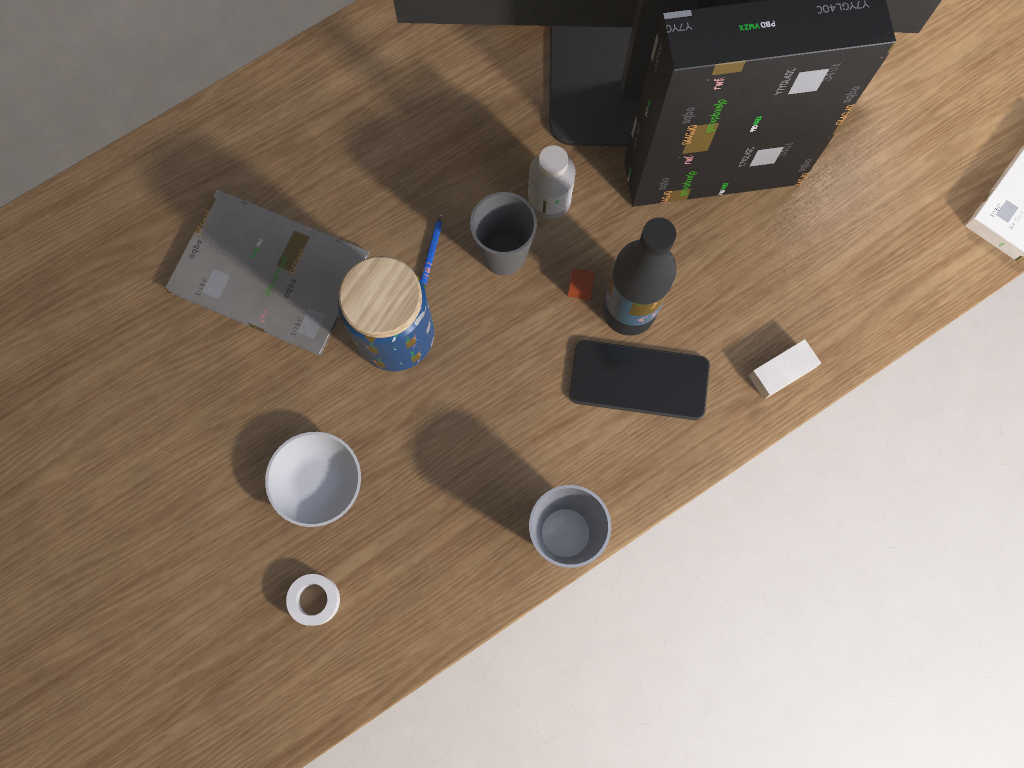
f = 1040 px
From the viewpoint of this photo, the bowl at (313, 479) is 109.5 centimetres away.
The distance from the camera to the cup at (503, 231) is 114.6 centimetres.
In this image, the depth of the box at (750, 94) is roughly 94.1 centimetres.
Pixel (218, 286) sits 113.5 centimetres from the camera.
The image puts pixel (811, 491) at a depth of 183.0 centimetres.
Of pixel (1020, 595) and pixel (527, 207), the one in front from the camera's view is pixel (527, 207).
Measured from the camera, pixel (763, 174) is 113.0 centimetres away.
